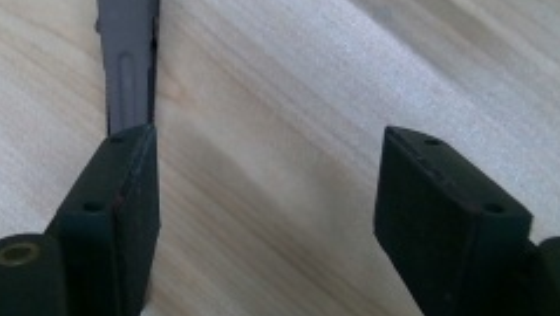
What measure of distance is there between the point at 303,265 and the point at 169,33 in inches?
2.50

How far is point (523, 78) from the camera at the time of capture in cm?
12.9

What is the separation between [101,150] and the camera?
8.4cm

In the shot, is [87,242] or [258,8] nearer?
[87,242]

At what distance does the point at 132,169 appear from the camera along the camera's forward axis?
0.259 feet

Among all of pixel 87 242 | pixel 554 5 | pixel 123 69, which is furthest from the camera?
pixel 554 5

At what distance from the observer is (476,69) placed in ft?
0.42

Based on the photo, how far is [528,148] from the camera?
12.8cm

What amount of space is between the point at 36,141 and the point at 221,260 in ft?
0.17

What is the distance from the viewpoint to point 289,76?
0.12 m

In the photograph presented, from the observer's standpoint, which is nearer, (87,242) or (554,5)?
(87,242)

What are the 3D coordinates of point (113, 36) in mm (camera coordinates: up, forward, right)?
(27, 109, -37)

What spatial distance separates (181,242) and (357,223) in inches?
1.62

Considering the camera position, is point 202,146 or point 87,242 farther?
point 202,146

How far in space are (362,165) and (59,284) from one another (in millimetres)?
79

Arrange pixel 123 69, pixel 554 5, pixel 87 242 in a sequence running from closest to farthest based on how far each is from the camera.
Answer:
1. pixel 87 242
2. pixel 123 69
3. pixel 554 5

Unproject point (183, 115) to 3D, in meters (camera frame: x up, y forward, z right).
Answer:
(0.010, 0.120, -0.023)

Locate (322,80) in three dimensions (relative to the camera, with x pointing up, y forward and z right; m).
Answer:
(0.019, 0.124, 0.010)

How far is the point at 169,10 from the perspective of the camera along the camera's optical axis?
12.1 centimetres

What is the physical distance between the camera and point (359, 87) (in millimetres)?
125

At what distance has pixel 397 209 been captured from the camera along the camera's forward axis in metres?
0.09

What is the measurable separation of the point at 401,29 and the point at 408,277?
0.211 ft

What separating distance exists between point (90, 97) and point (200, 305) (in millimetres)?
55
